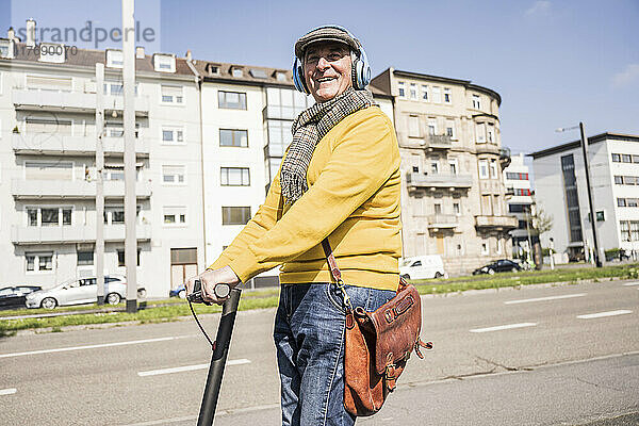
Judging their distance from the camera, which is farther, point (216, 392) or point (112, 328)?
point (112, 328)

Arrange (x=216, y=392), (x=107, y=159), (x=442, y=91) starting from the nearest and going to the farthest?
(x=216, y=392) < (x=107, y=159) < (x=442, y=91)

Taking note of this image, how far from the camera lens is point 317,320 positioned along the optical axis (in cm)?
189

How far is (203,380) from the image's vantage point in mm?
6066

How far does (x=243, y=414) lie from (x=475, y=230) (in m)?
48.5

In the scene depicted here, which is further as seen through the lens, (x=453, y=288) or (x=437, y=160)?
(x=437, y=160)

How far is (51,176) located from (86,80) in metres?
7.07

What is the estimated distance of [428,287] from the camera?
67.7 feet

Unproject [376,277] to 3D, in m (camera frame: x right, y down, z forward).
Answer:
(0.21, 0.24, 1.95)

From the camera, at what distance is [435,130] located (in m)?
50.2

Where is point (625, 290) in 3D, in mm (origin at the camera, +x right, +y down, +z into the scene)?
(8692, 2192, 15117)

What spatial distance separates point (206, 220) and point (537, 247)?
913 inches

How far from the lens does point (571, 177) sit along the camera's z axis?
7781 centimetres

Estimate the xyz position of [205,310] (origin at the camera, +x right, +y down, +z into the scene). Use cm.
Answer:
(-303, 258, 1409)

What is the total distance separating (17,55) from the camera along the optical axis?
120ft

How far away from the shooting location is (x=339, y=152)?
1.92 metres

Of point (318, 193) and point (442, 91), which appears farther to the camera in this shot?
point (442, 91)

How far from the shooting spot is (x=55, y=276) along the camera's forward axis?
34281 millimetres

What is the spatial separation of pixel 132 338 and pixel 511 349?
6933mm

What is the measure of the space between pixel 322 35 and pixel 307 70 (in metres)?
0.17

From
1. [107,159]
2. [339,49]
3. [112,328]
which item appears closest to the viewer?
[339,49]

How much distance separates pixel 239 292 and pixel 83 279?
2646 centimetres

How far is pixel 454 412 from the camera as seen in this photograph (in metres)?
4.41
